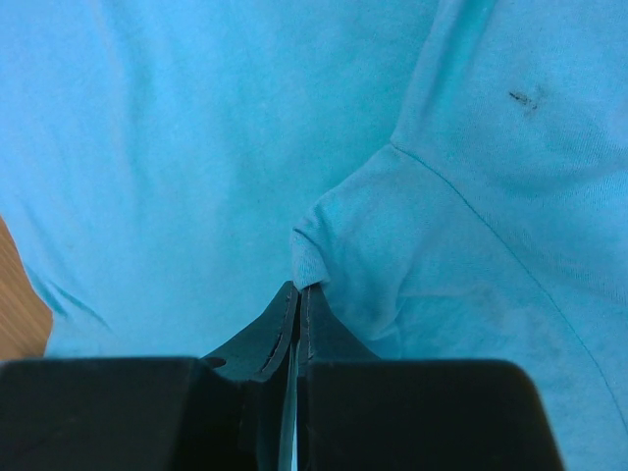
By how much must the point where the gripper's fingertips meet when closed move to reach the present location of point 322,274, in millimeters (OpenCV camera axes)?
(8, -5, 2)

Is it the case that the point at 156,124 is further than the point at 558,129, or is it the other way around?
the point at 156,124

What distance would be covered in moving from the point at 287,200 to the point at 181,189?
5.4 cm

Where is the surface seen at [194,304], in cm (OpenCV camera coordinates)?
(-6.4, 3.5, 20.6)

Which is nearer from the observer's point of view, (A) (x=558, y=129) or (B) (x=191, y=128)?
(A) (x=558, y=129)

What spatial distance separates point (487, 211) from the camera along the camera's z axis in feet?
0.497

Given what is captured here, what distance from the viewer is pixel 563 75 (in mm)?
127

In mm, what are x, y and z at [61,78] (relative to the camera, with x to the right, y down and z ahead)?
(-121, -76, 183)

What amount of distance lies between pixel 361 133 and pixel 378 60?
2.7 centimetres

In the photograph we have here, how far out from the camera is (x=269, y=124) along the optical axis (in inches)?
6.35

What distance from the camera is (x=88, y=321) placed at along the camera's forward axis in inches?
9.03

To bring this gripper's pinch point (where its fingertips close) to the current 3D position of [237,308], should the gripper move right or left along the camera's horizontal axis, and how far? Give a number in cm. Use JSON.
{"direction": "left", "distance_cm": 3.5}

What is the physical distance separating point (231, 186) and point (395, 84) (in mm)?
83

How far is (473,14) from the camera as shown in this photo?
12.8cm

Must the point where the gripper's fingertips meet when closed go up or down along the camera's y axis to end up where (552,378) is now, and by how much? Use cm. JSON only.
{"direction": "down", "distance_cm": 4.1}

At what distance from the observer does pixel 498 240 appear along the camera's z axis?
0.506 feet

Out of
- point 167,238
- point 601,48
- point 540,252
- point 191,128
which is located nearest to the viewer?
point 601,48

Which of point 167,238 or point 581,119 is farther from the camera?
point 167,238

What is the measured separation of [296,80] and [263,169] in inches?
1.54

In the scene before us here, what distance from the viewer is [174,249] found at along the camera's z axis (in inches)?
7.75

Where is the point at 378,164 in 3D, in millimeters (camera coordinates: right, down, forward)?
(24, -29, 153)

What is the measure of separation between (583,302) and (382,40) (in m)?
0.127

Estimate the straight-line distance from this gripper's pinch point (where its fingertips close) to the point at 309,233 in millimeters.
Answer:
24

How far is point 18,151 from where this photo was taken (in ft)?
0.672

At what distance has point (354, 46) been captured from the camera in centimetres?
14.2

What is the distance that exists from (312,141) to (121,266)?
129mm

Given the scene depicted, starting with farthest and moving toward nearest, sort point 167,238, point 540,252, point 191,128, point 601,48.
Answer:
point 167,238 > point 191,128 > point 540,252 > point 601,48
